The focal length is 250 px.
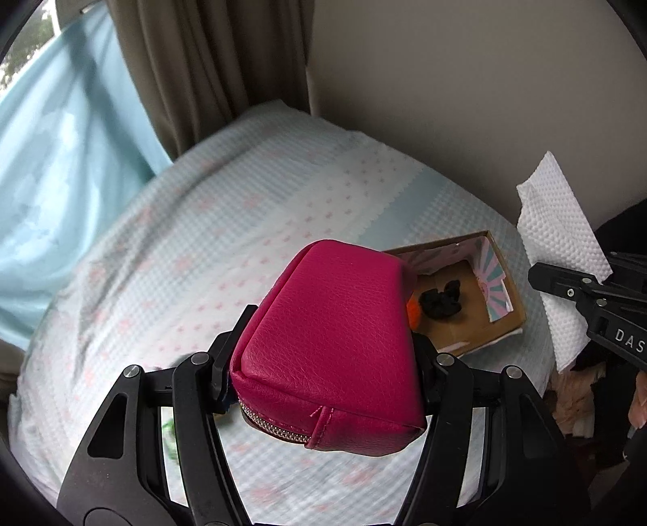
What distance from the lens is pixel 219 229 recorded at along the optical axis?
50.6 centimetres

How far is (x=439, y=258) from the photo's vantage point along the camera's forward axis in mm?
387

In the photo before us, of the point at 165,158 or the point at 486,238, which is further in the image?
the point at 165,158

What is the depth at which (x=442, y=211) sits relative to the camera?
1.664 ft

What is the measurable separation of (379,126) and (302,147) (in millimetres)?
301

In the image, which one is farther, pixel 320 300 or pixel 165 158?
pixel 165 158

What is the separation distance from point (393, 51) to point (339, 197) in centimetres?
45.2

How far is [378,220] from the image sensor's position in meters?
0.497

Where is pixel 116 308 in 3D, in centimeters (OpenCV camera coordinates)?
(-48.6, 14.0, 41.9)

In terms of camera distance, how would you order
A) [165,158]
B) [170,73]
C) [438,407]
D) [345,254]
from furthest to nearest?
[165,158] → [170,73] → [345,254] → [438,407]

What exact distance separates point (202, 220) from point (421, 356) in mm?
547

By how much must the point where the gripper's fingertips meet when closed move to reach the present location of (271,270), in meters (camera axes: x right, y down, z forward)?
(-0.099, 0.006, 0.327)

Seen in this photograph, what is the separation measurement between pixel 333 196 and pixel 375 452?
0.501 meters

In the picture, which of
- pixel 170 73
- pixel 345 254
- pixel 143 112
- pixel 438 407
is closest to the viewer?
pixel 438 407

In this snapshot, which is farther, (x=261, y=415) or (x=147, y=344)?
(x=147, y=344)

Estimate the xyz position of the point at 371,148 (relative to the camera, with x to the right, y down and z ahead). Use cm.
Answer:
(12.5, -26.3, 61.3)

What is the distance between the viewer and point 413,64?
0.497 meters

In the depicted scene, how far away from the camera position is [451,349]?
301 millimetres

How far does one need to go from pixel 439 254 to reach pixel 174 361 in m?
0.513

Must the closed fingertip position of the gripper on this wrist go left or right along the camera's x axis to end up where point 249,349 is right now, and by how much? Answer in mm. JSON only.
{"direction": "left", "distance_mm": 23}

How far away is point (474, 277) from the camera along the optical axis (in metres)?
0.410

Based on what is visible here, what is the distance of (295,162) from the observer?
1.935 feet

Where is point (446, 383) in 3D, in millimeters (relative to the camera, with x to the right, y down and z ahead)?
(38, 42, 62)

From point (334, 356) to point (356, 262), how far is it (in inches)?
2.11

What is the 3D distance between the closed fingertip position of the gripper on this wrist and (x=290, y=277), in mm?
35

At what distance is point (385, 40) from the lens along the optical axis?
48.4 centimetres

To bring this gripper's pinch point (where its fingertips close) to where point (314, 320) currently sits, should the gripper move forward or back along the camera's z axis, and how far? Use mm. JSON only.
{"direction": "back", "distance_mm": 46}
